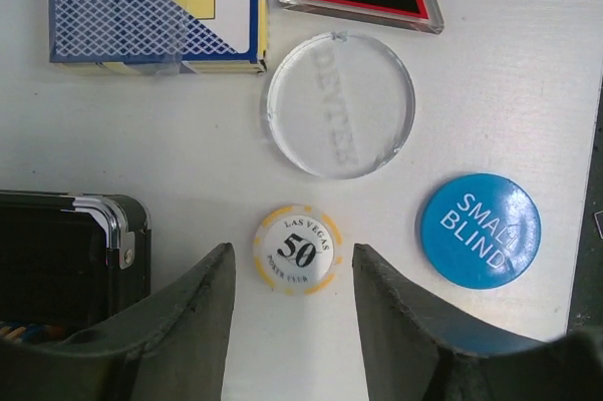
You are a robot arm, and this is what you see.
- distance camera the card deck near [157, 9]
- Maybe 17.6 cm.
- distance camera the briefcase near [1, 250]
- Maybe 20.0 cm.
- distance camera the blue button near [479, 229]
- Maybe 18.5 cm.
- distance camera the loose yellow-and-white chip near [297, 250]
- Maybe 19.7 cm.
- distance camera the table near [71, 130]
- Maybe 20.4 cm.
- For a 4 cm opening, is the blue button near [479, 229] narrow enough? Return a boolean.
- False
